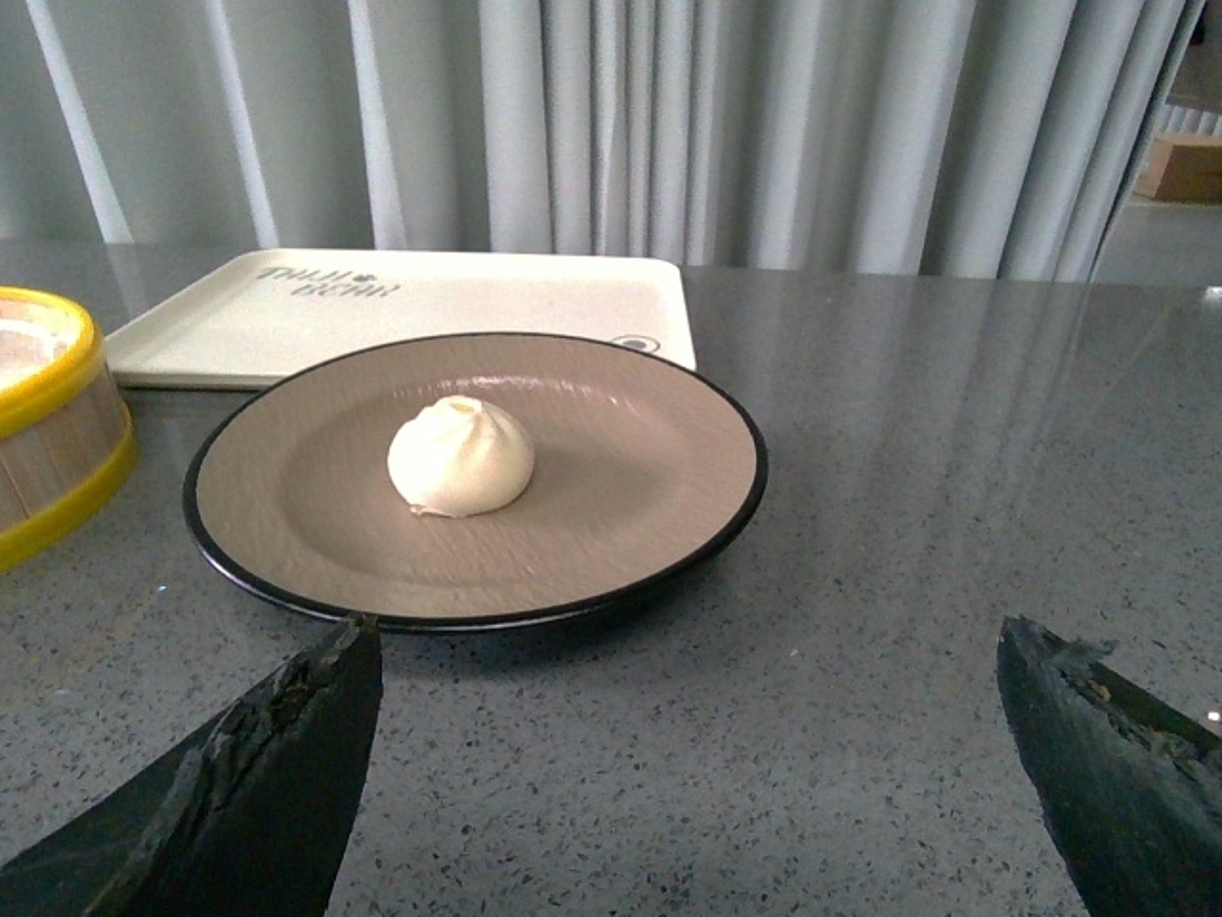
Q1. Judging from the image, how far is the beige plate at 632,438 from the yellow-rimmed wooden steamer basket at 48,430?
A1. 24.5 cm

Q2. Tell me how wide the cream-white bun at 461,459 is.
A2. 5.7 cm

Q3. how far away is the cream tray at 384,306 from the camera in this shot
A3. 58.3 cm

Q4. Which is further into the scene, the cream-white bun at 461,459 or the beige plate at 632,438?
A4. the beige plate

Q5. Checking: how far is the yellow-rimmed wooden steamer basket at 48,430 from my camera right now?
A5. 31.2 cm

